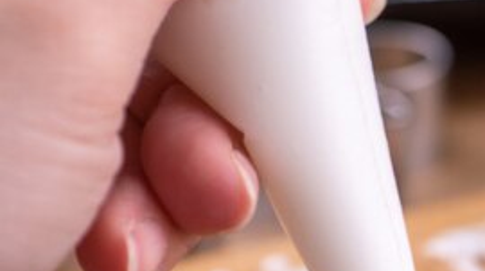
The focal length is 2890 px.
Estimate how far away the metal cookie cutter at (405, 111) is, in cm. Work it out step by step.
Edges: (384, 21), (417, 199)
True size parallel to the image plane ≈ 3.9 cm
Apparent size = √((417 - 384)² + (199 - 21)²) = 181 px
Distance = focal length · true size / apparent size = 2890 · 3.9 / 181 = 62.3 cm
